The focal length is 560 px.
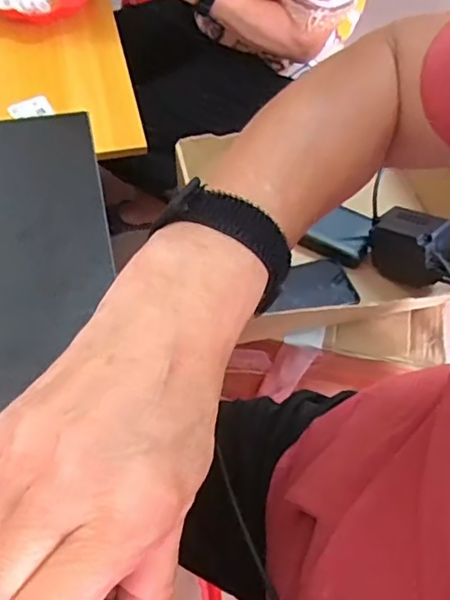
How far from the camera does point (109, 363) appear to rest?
0.187 metres

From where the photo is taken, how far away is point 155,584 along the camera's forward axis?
0.187m

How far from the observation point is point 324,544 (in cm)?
34.8

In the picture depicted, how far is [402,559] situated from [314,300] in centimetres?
44.5

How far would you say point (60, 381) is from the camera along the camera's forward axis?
18.6 cm

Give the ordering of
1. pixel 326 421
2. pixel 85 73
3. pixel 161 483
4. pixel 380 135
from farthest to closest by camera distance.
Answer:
pixel 85 73
pixel 326 421
pixel 380 135
pixel 161 483

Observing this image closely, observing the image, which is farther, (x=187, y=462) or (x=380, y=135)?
(x=380, y=135)

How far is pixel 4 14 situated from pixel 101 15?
0.159 m

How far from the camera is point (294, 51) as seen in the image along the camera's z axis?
0.953 metres

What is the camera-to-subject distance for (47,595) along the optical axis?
0.523 ft

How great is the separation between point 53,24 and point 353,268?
24.84 inches

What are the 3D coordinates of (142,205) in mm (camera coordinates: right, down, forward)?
(-188, -202, 1213)

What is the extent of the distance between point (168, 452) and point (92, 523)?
31mm

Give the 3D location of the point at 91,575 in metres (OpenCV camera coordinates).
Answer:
(-0.040, 0.081, 0.159)

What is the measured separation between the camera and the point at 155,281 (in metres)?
0.209

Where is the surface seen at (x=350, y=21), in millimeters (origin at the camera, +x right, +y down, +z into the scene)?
(212, -487, 1025)

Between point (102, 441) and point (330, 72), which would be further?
point (330, 72)

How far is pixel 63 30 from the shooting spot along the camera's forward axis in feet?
2.947

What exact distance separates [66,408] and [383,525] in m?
0.206

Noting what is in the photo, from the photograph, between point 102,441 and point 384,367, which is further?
point 384,367

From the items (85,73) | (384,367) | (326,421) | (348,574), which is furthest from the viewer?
(85,73)

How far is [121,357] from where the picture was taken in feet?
0.622

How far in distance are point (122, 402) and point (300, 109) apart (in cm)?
17.2
